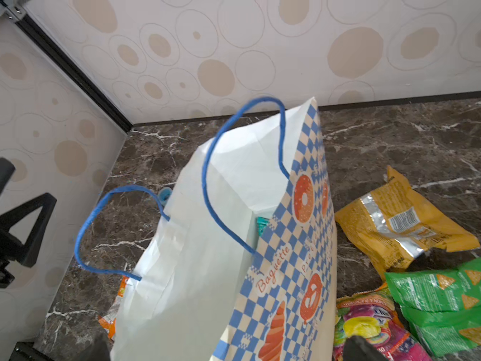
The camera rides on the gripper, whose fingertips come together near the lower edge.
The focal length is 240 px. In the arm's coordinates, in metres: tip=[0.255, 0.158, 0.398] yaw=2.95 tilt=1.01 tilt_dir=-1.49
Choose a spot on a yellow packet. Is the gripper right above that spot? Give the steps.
Yellow packet: at (401, 223)
Spot straight below the gripper: (297, 349)
Error right in the image ≈ 0.171 m
Error up in the image ≈ 0.171 m
Image right, in the arm's axes = (cos(yaw), sin(yaw)) = (cos(2.95), sin(2.95)) = (-0.982, 0.190)
Image up, in the arm's axes = (-sin(yaw), cos(yaw)) = (-0.190, -0.982)
Move = error right × image right + error up × image up = 0.171 × (-0.982, 0.190) + 0.171 × (-0.190, -0.982) = (-0.200, -0.135) m
New position = tip + move = (0.255, 0.158) + (-0.200, -0.135) = (0.055, 0.023) m
Distance to move = √((-0.200)² + (-0.135)²) = 0.241 m
Lined up (within 0.02 m)? 0.241 ≥ 0.02, so no
